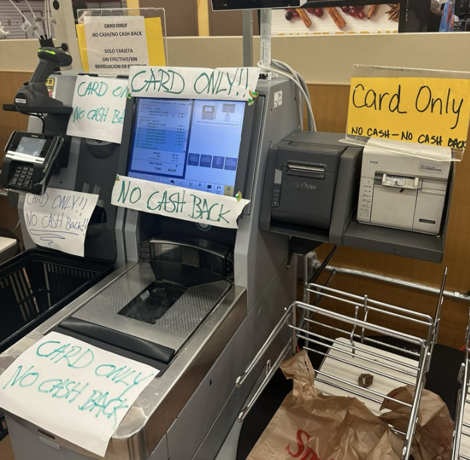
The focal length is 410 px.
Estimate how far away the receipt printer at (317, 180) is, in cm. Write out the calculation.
Edge pixels: (319, 132), (304, 238)
Real size ~ 25.5 cm
Size in the image = sqrt((319 - 304)**2 + (238 - 132)**2) = 107 px
Depth = focal length * real size / size in the image = 410 * 25.5 / 107 = 97.7 cm
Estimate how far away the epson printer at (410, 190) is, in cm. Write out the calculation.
Edge pixels: (359, 184), (445, 199)
Real size ~ 19.7 cm
Size in the image = sqrt((445 - 359)**2 + (199 - 184)**2) = 87 px
Depth = focal length * real size / size in the image = 410 * 19.7 / 87 = 92.8 cm
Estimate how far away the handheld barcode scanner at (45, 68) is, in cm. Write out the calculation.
Edge pixels: (42, 47), (42, 113)
Real size ~ 18.5 cm
Size in the image = 113 - 47 = 66 px
Depth = focal length * real size / size in the image = 410 * 18.5 / 66 = 114.9 cm
